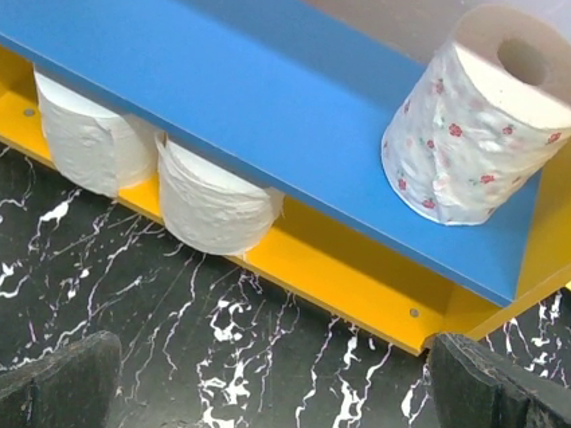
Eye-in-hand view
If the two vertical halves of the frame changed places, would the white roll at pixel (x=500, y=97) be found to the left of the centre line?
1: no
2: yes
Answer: 2
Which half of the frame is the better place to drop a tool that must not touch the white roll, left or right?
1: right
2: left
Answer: 2
